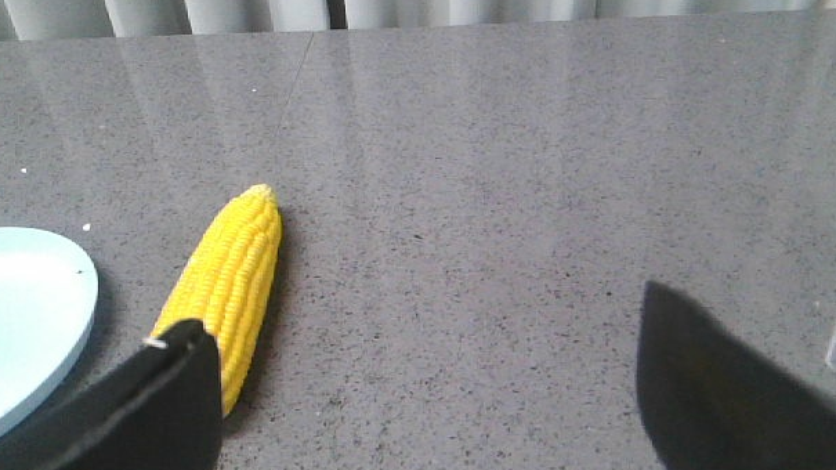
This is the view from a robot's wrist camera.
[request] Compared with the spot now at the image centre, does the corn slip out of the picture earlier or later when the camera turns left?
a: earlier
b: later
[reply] b
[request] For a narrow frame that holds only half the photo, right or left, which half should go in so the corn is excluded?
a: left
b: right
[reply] b
